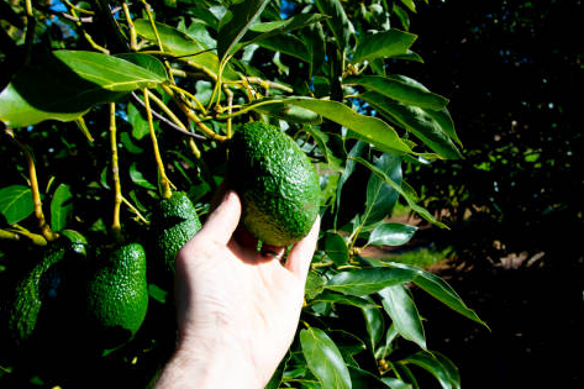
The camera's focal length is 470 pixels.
The estimate for the length of the stem at (115, 172) is 118 mm.
Width-wise, the avocado at (273, 184) comes in at 67 mm.
To fit around the stem at (115, 172), the fingers should spread 6 mm.
The true length of the avocado at (273, 184), not its pixel size, is 107 mm.
